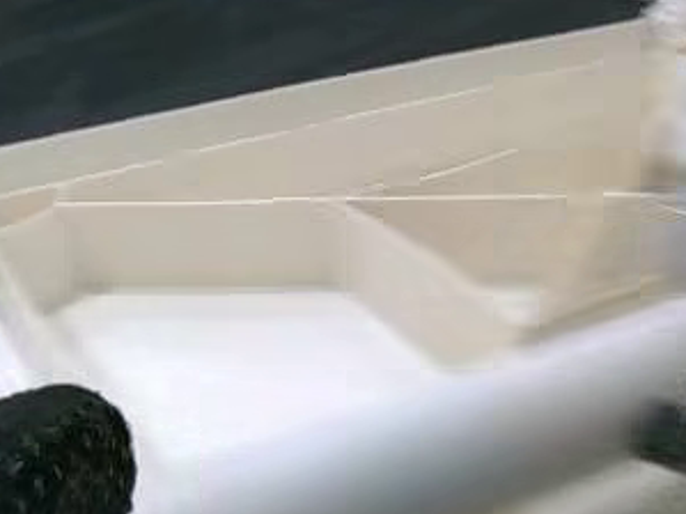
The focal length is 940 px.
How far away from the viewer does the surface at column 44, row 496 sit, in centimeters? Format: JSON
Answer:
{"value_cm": 7.8}
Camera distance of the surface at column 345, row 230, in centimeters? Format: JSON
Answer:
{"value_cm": 30.1}
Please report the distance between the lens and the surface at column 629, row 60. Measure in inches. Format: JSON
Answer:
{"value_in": 19.8}
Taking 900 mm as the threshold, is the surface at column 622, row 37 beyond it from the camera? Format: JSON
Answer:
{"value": false}
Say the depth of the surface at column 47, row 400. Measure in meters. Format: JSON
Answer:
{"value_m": 0.090}
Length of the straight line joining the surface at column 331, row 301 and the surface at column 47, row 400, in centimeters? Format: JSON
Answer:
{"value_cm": 21.2}
